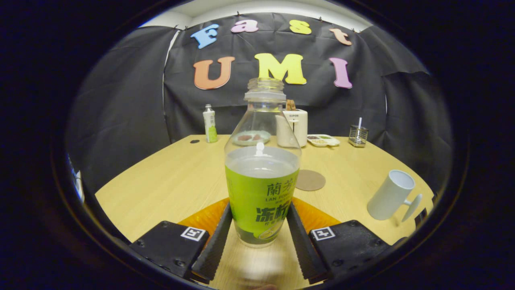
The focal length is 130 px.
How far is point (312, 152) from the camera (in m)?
0.467
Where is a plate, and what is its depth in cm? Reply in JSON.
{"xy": [263, 134], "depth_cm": 8.5}
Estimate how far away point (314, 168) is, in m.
0.347
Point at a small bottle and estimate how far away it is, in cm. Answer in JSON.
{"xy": [211, 137], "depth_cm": 58.9}
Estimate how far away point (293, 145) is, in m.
0.090
